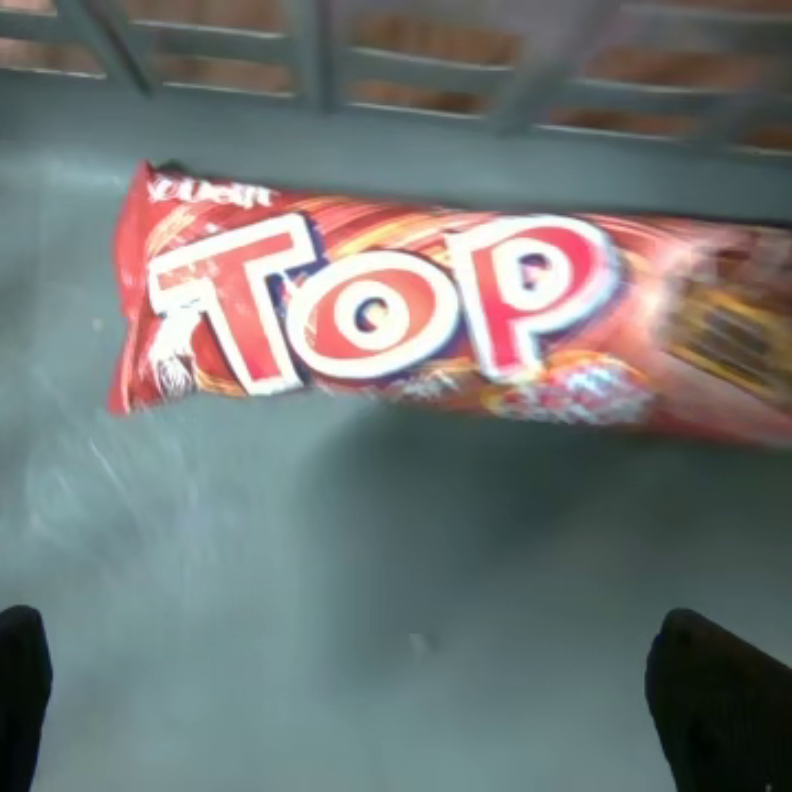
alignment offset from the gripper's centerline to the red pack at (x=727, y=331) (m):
right 0.08, up 0.02
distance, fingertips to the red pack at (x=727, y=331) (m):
0.10
